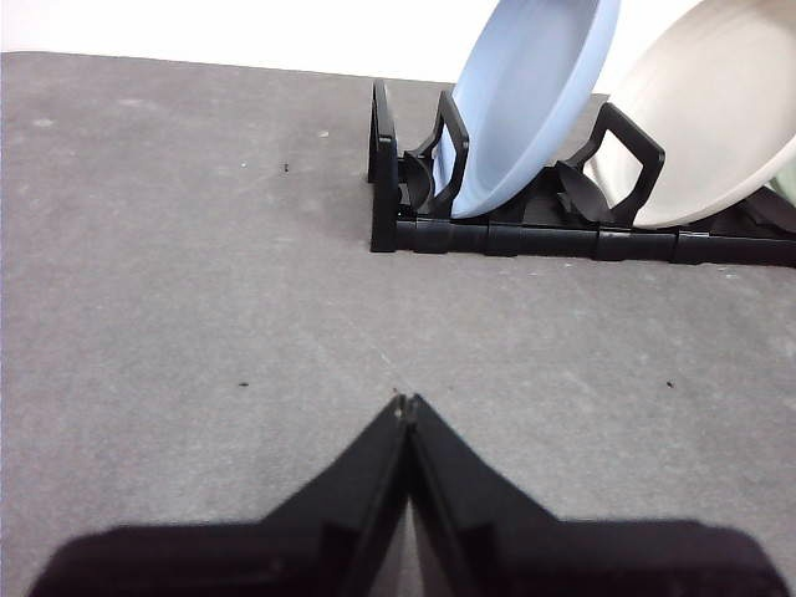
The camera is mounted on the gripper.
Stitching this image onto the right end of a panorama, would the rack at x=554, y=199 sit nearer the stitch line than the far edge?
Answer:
No
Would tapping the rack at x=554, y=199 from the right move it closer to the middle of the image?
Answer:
Yes
